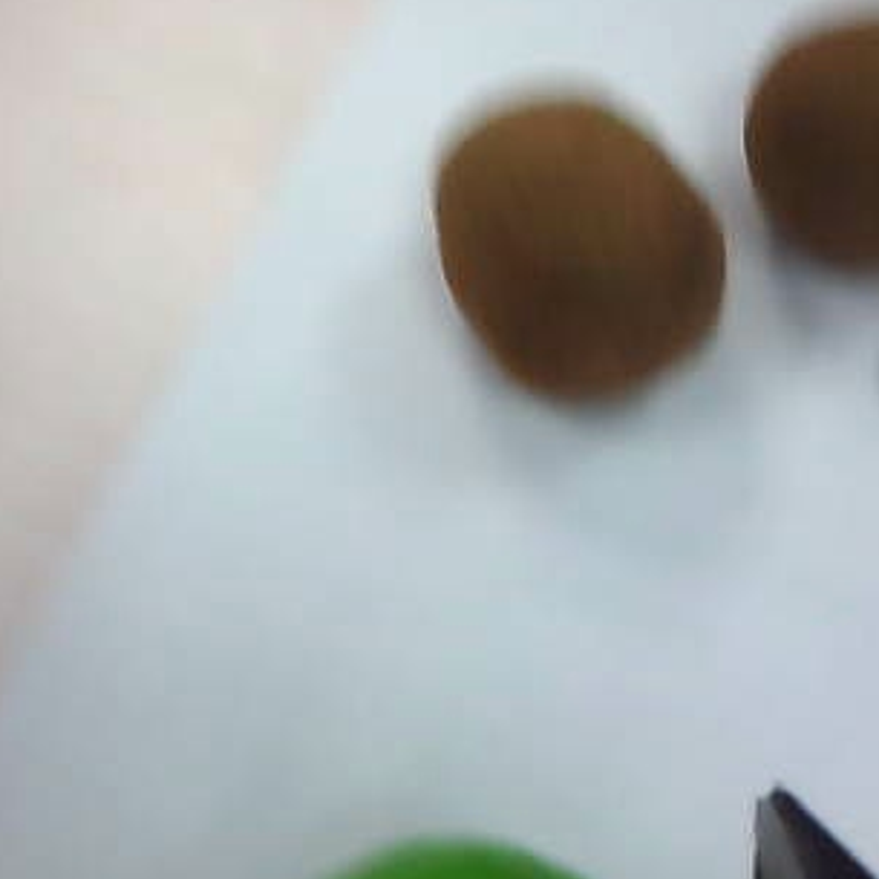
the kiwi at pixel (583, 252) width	54 mm
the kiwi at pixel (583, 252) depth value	261 mm
